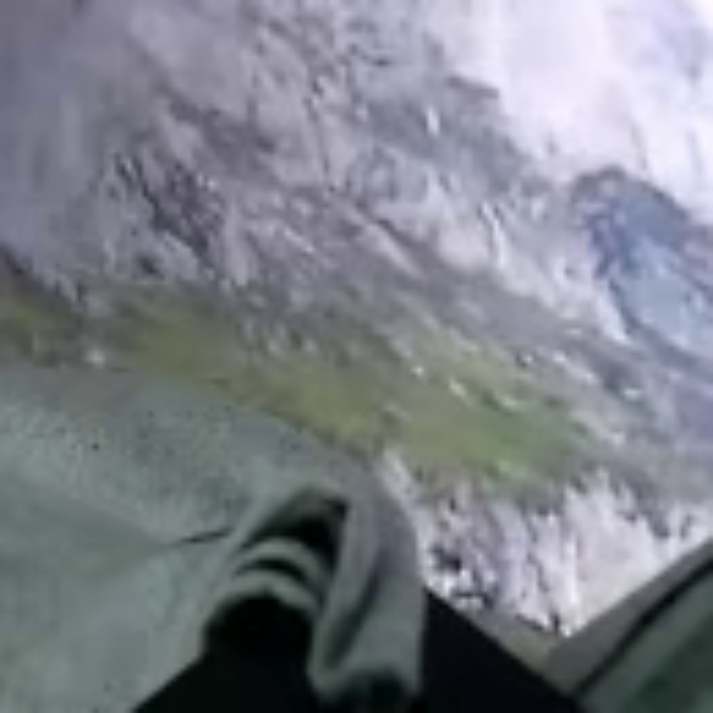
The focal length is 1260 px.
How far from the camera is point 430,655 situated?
0.514 feet

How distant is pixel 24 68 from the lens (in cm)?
34.8

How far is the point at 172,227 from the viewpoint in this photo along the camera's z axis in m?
0.33

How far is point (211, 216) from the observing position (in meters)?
0.32

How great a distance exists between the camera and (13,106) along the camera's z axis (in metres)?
0.35
